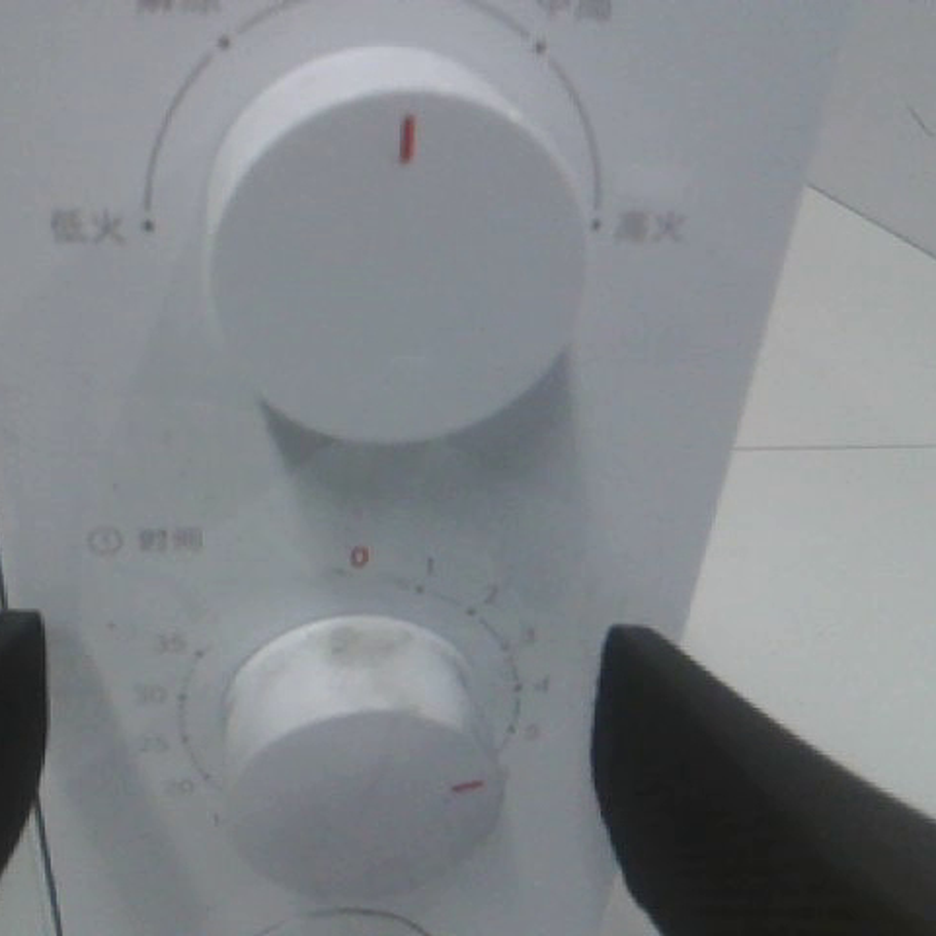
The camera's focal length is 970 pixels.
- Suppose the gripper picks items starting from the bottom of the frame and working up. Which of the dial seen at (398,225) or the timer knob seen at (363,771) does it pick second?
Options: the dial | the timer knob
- the dial
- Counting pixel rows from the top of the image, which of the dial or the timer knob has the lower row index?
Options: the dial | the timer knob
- the dial
